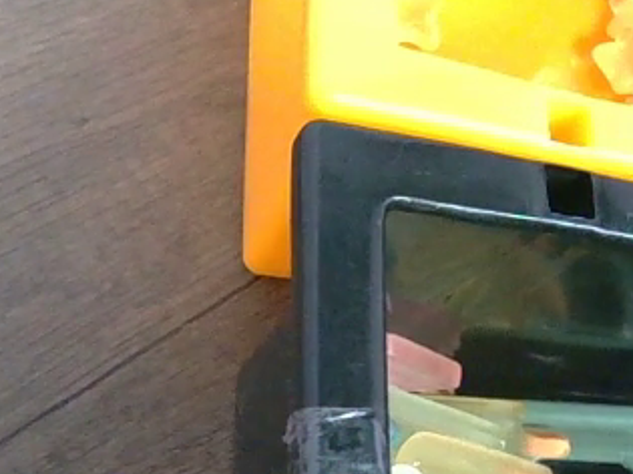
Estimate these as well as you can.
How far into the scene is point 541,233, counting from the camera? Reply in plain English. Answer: It's roughly 98mm from the lens.
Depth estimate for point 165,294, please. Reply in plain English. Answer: About 161mm from the camera.
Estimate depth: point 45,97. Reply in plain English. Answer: Point 45,97 sits about 170mm away.
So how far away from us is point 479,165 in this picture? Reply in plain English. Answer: Maybe 96mm.
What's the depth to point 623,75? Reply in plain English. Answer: Estimated at 219mm.
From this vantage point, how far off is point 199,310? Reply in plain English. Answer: About 162mm.
